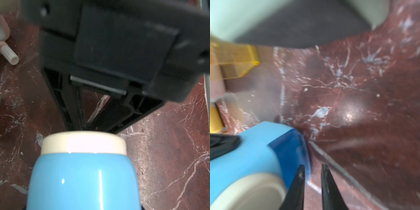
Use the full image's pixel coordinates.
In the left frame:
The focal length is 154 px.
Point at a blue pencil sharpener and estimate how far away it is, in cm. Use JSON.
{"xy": [83, 193], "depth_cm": 5.8}
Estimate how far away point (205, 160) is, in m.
0.150
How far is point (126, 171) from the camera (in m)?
0.068
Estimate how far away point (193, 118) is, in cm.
16.3
